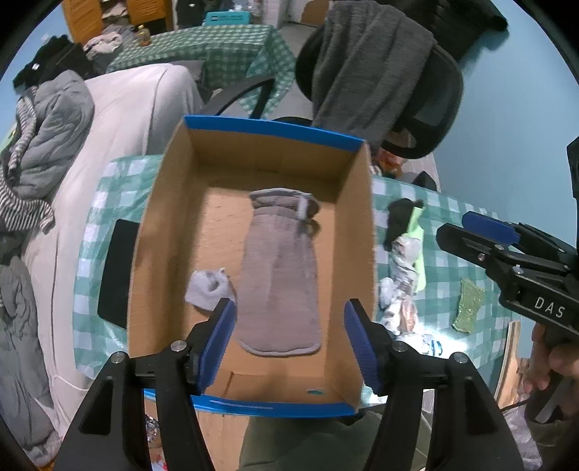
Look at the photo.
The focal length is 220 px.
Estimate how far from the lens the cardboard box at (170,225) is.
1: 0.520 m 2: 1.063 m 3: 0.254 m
3
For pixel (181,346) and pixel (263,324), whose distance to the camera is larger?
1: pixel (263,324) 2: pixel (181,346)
1
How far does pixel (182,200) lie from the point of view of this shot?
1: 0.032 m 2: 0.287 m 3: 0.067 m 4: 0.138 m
2
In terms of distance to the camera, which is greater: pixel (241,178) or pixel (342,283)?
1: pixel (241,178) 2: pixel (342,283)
1
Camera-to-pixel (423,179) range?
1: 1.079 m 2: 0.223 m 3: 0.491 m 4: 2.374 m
3
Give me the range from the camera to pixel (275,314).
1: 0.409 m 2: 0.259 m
2
